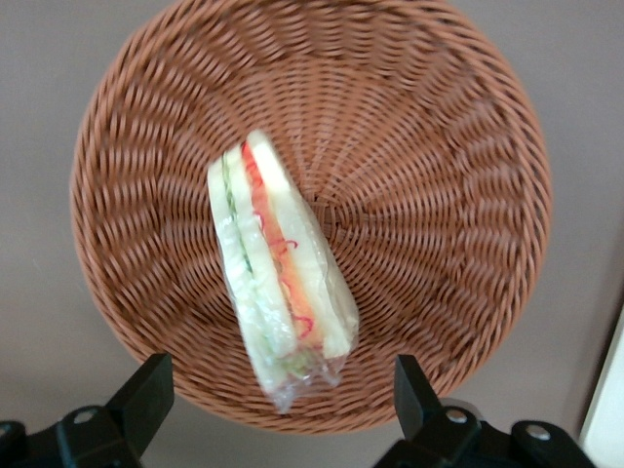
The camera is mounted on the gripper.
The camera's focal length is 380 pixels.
How should the jaws travel relative to themselves to get to the sandwich located at (278,272)? 0.6 centimeters to the left, 3.1 centimeters up, 3.2 centimeters forward.
